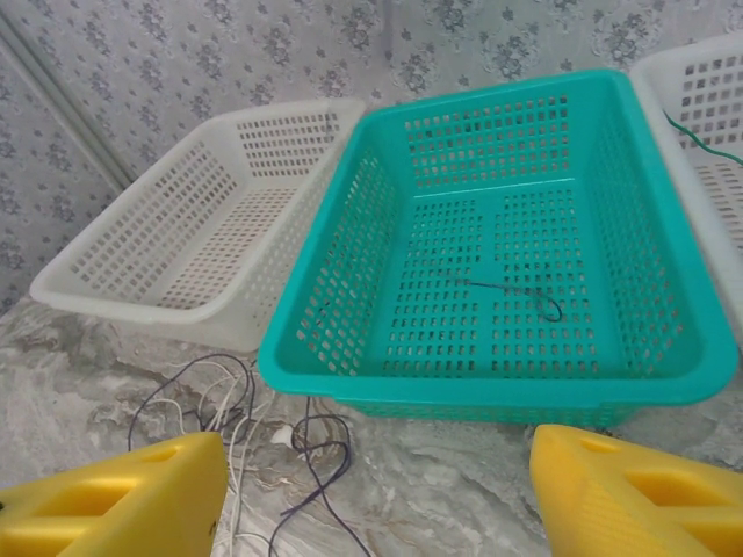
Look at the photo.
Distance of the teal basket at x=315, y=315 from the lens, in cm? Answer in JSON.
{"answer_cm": 34.1}
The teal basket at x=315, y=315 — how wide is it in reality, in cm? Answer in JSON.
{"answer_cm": 26.5}
